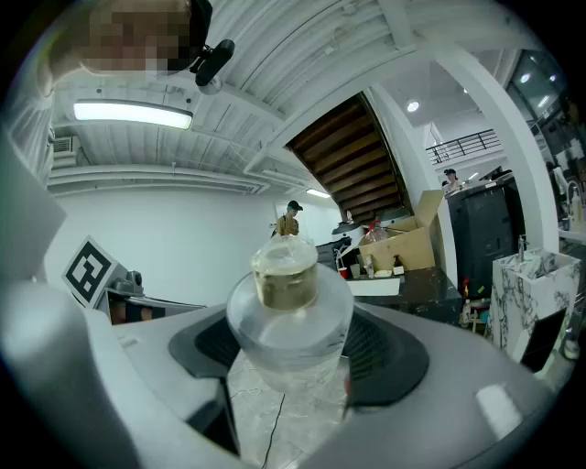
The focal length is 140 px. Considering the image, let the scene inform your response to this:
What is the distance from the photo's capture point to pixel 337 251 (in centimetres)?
142.2

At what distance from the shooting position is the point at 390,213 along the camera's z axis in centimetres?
171.5

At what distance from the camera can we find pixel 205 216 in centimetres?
220.6

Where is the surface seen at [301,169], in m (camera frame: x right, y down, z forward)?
(0.178, -1.351, 2.766)

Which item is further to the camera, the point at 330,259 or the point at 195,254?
the point at 195,254

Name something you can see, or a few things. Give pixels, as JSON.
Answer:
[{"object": "bottle", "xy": [288, 306]}]

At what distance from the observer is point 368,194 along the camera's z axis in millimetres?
2593

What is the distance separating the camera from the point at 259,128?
66.37 inches

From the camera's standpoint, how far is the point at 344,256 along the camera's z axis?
1.55 meters

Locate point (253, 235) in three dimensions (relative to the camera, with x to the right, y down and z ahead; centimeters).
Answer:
(-83.4, 4.1, 281.7)

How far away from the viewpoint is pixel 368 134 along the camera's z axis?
5.390ft

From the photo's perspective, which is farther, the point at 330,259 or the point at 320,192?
the point at 320,192

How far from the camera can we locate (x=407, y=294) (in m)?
0.55

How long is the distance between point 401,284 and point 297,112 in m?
1.92

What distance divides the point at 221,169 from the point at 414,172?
2987 mm

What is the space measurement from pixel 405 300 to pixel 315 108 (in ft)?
6.41

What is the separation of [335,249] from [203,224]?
7.080 ft

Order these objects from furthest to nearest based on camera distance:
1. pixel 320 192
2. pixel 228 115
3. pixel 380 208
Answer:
pixel 320 192, pixel 380 208, pixel 228 115
